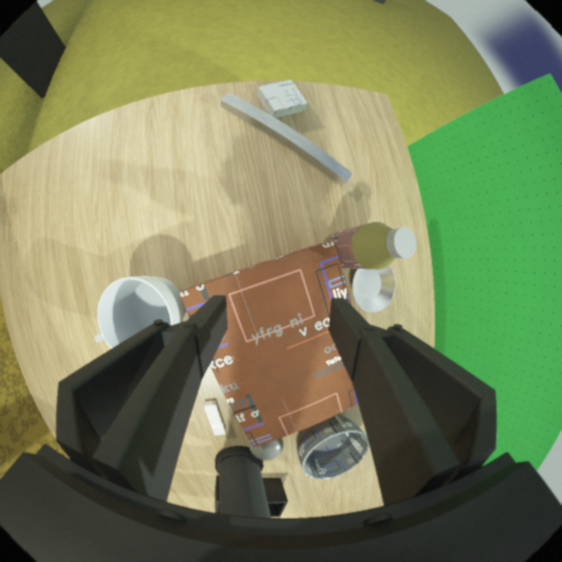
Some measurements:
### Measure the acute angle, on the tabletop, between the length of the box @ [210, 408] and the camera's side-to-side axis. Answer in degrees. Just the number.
82

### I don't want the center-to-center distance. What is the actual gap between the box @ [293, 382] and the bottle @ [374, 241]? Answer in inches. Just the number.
0.2

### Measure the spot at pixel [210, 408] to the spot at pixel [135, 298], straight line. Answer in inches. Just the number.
7.8

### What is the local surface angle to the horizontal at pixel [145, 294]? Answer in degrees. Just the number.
0

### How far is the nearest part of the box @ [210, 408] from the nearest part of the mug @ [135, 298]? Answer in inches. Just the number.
4.8

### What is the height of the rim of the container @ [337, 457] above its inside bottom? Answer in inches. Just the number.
2.4

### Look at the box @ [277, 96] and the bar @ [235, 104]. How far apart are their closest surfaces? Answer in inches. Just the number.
0.3

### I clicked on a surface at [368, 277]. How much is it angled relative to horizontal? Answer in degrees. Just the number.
0

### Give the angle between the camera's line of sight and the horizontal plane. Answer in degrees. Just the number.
77

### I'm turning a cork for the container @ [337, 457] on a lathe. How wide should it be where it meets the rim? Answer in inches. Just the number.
4.6

